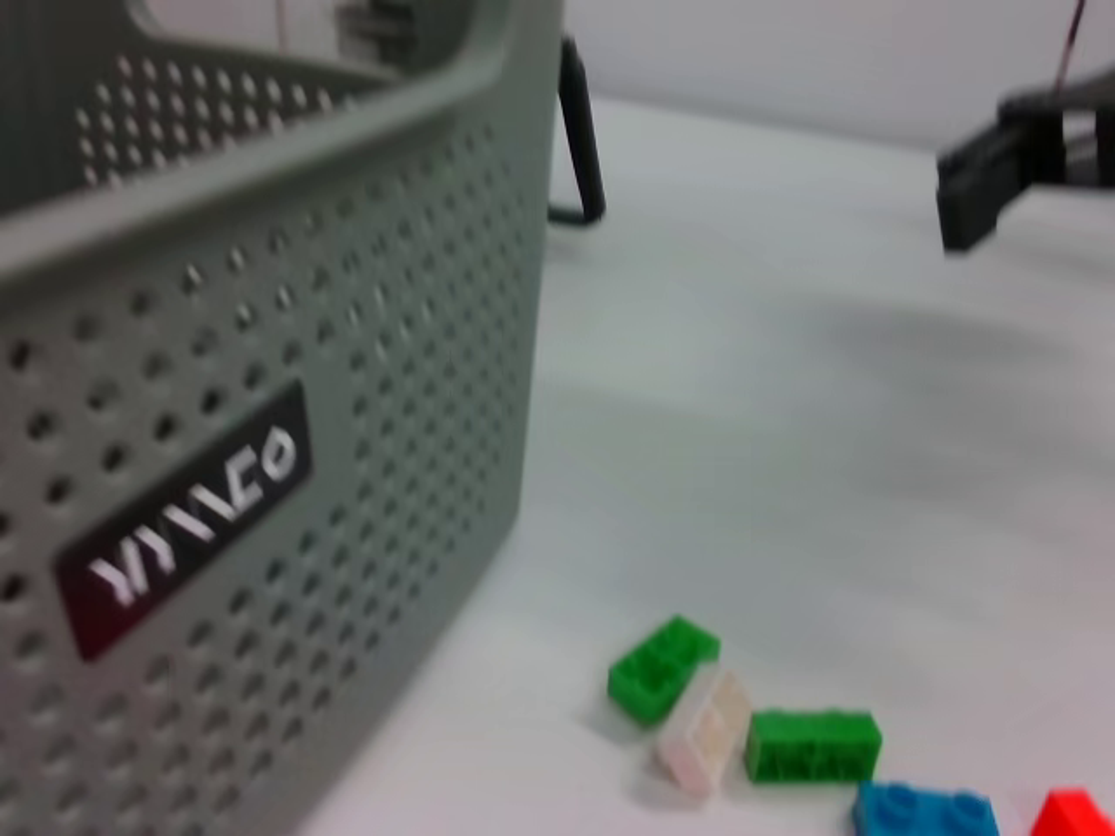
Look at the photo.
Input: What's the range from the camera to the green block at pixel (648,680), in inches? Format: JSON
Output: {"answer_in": 11.3}
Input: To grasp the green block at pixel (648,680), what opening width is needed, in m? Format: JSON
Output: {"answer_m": 0.017}
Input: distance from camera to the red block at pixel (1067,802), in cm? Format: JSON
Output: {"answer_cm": 25.3}
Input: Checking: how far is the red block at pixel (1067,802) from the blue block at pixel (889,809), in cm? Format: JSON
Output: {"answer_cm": 4.3}
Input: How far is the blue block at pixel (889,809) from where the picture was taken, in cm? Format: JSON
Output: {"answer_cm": 25.0}
